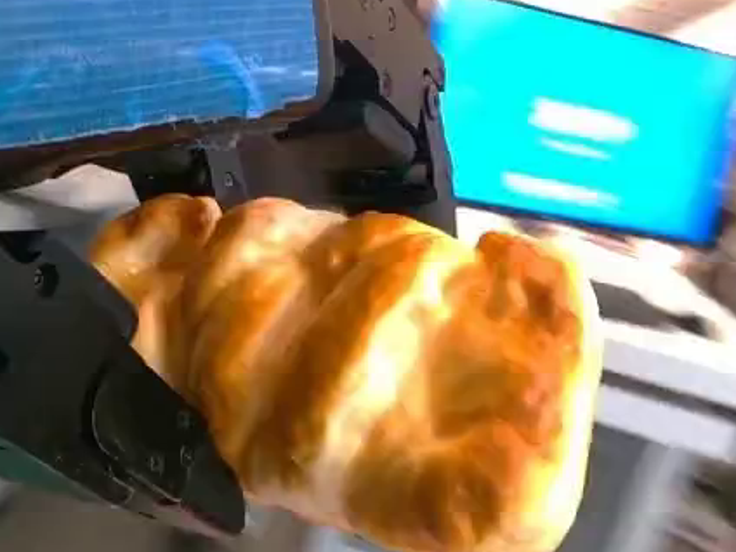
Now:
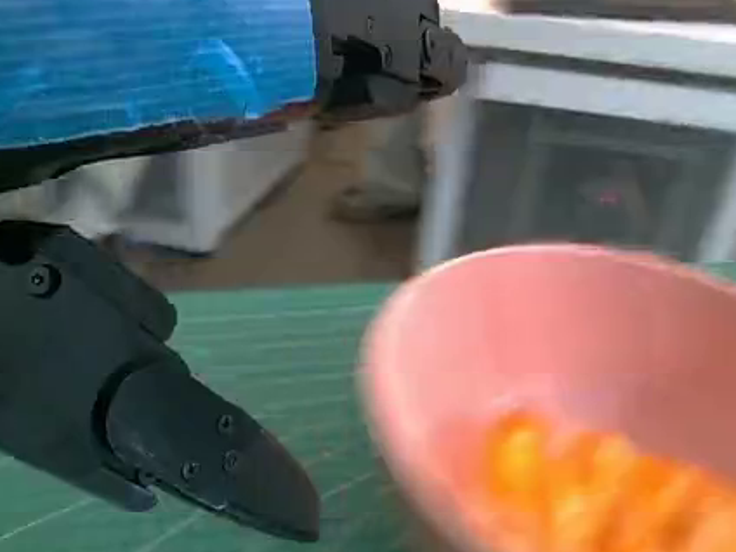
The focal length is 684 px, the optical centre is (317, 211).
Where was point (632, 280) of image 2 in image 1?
out of view
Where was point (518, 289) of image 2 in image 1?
out of view
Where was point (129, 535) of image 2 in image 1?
out of view
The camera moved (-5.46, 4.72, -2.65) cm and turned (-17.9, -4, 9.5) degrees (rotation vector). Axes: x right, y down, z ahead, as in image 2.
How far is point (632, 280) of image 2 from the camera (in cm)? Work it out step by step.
Match in image 1: out of view, so can't triangulate
Estimated depth ≈ 31.4 cm
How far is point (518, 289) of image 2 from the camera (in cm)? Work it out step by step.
Match in image 1: out of view, so can't triangulate
Estimated depth ≈ 31.0 cm
